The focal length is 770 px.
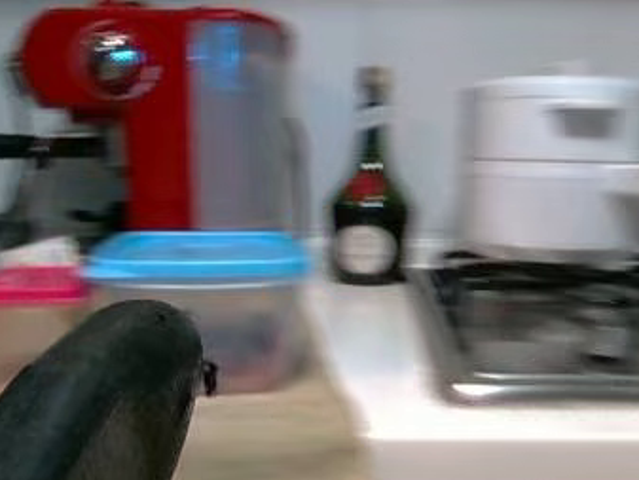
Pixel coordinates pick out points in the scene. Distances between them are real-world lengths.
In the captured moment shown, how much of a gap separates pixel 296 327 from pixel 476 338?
14.4 cm

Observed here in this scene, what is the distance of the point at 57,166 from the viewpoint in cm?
83.6

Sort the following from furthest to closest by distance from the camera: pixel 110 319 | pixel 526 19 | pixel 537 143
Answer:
pixel 526 19 > pixel 537 143 > pixel 110 319

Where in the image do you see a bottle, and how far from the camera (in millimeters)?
[368,203], 830 millimeters

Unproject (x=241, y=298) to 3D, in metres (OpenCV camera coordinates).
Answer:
(-0.042, 0.033, 0.428)

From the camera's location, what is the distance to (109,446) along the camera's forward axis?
7.1cm

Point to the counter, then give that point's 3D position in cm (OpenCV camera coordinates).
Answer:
(272, 461), at (-2.3, 11.0, 38.0)

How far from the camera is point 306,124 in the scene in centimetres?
93.6

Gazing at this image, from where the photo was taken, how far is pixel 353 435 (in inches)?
15.18

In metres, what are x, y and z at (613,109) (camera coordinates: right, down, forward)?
(0.272, -0.121, 0.688)

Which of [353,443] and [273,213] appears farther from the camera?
[273,213]

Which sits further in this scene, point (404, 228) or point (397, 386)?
point (404, 228)

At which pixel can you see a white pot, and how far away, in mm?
(545, 184), 707 mm

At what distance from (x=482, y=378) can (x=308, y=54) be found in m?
0.580

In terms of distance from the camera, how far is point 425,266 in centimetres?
87.1

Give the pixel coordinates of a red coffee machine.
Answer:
[139,120]

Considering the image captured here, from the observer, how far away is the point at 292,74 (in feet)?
3.052

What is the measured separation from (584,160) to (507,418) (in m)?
0.364

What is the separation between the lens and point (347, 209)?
83.7 centimetres

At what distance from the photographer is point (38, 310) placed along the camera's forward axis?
42.0 cm

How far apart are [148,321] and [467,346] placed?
0.434 meters
